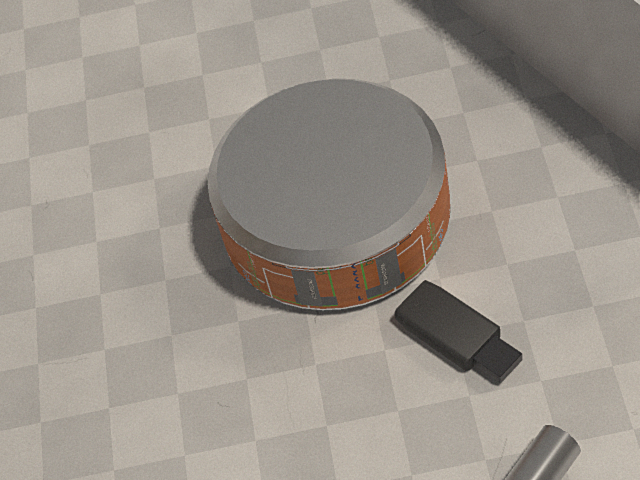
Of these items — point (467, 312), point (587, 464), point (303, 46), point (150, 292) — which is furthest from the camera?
point (303, 46)

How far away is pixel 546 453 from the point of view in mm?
454

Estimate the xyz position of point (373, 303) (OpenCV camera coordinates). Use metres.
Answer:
(0.019, 0.023, 0.513)

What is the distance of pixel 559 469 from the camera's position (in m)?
0.454

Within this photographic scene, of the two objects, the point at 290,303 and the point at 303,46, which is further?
the point at 303,46

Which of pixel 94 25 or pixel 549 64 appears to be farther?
pixel 94 25

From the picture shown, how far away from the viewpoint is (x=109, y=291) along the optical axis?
20.99 inches

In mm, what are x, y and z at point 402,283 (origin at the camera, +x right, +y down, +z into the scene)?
(29, 15, 509)

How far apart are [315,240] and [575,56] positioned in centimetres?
12.6

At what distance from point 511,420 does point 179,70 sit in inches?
8.33

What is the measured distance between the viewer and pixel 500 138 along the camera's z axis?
549 millimetres

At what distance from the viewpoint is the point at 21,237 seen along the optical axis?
55.4 centimetres

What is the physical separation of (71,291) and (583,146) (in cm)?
19.8

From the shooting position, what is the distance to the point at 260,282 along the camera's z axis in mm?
511

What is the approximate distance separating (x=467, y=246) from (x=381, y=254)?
4.6 centimetres

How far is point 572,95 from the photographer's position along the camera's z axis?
0.553m

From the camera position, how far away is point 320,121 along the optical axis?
1.707 ft
